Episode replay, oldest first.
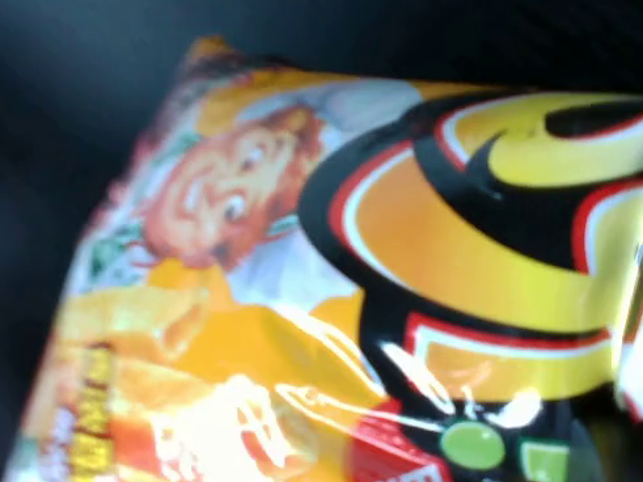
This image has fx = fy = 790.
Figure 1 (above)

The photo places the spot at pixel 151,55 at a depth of 28.8 centimetres.
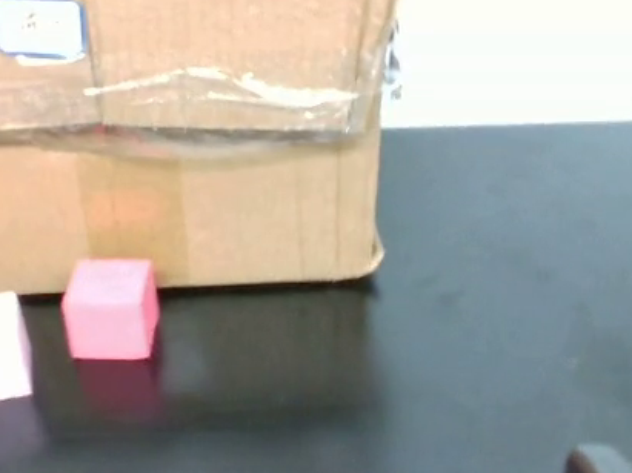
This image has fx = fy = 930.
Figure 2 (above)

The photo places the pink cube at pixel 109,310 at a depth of 43.6 centimetres.
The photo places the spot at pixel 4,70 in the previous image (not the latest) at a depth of 34.2 centimetres.
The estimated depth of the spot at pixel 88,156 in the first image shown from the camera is 31.0 centimetres.
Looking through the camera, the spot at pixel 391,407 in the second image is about 42.5 centimetres away.
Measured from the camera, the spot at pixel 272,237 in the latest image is 48.1 centimetres away.
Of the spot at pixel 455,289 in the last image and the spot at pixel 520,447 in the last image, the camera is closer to the spot at pixel 520,447 in the last image.
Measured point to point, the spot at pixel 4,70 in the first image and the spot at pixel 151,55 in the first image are 9.1 centimetres apart.
